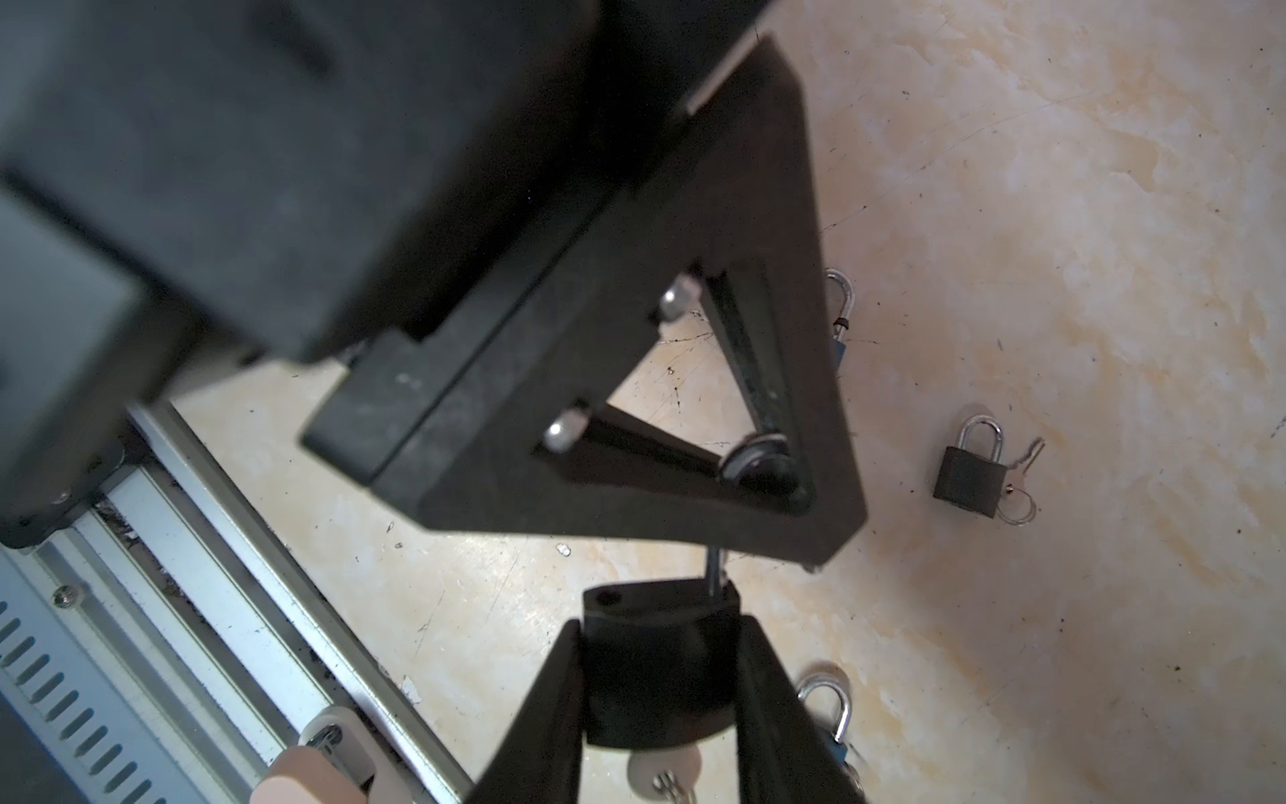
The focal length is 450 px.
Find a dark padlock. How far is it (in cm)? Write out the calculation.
Position in the image: (971, 478)
Opposite edges: (963, 508), (991, 417)
Span in the image = sqrt((991 - 963)^2 + (508 - 417)^2) = 95 px
True span: about 5.4 cm
Depth = focal length * true span / span in the image = 450 * 5.4 / 95 = 25.6 cm
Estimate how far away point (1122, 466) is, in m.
0.261
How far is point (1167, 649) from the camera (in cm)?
25.7
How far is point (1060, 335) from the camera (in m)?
0.264
